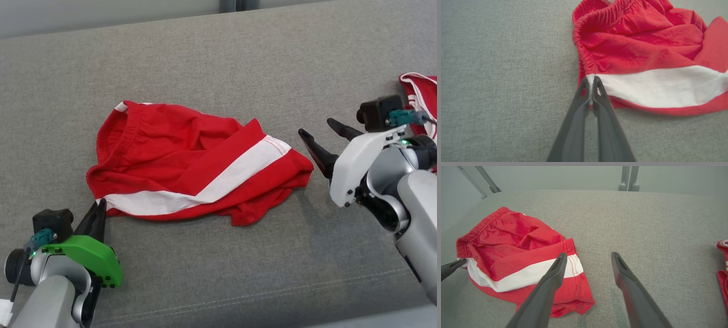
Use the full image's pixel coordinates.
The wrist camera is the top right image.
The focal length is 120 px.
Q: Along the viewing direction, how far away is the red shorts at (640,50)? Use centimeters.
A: I'd estimate 12.4 centimeters.
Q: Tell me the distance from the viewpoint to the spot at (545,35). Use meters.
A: Estimated at 0.158 meters.
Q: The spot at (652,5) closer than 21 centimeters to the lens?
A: yes
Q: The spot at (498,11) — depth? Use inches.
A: Approximately 6.9 inches.
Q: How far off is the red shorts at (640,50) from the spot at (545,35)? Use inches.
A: approx 4.6 inches
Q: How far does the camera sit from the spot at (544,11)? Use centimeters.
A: Maybe 18.7 centimeters.
